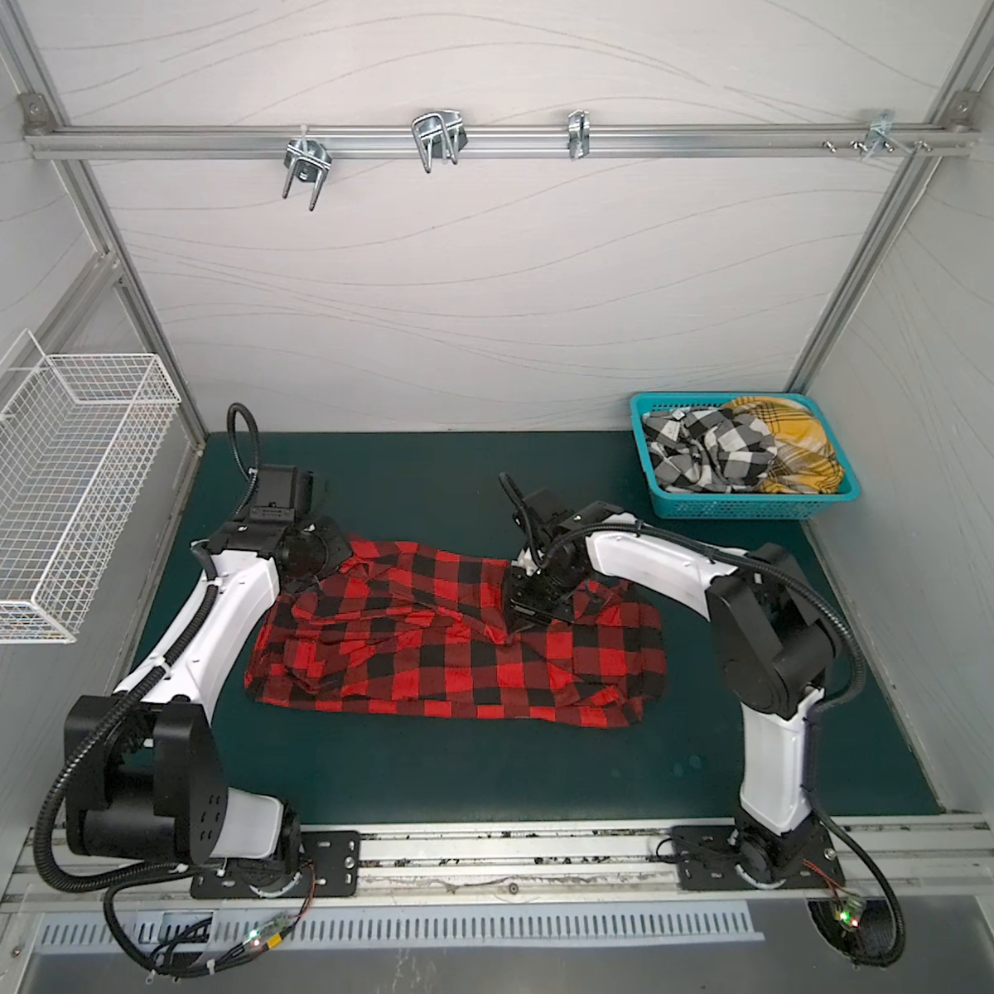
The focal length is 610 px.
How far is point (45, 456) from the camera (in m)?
0.768
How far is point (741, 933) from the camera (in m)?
0.710
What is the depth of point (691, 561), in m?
0.590
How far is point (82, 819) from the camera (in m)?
0.429
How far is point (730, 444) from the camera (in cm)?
107.7
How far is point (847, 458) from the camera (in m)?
1.061
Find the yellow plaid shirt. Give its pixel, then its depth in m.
(804, 460), 1.053 m
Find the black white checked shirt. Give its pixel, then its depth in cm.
(694, 449), 111.6 cm
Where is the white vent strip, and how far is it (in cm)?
(183, 936), 71.9 cm
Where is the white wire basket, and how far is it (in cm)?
(11, 529), 69.7 cm
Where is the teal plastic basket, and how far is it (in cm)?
(739, 456), 106.1 cm
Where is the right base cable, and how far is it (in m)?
(857, 958), 0.686 m
